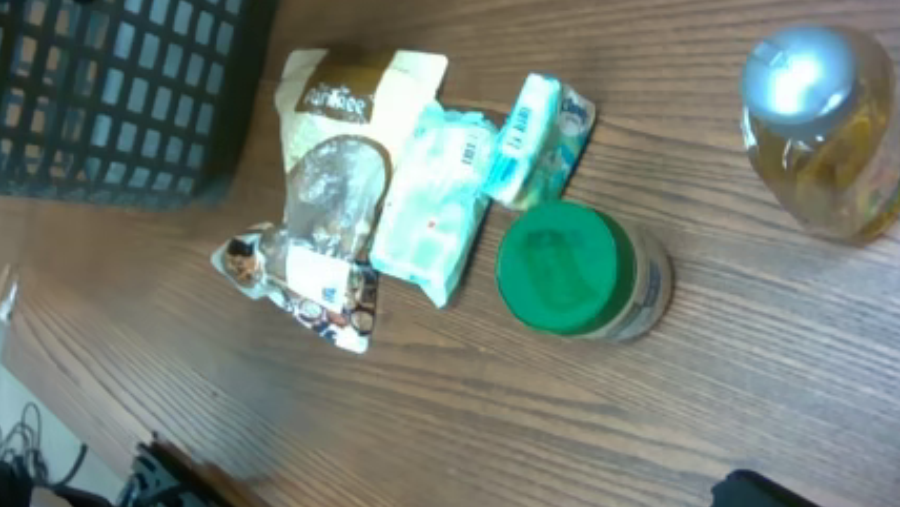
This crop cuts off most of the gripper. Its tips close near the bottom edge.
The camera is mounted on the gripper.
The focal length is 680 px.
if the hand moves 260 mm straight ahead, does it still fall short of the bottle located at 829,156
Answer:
no
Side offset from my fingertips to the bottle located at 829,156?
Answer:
Maybe 14.4 cm to the right.
